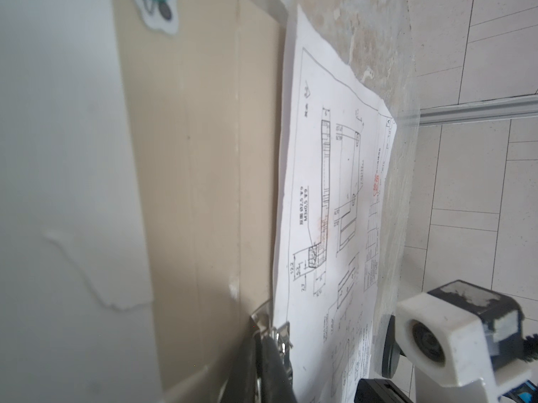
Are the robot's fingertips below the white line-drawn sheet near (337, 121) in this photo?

Yes.

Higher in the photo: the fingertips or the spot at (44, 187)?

The spot at (44, 187) is higher in the photo.

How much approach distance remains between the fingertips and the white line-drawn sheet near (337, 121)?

8 cm in the pointing direction.

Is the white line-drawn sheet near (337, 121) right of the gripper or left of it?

Right for the white line-drawn sheet near (337, 121).

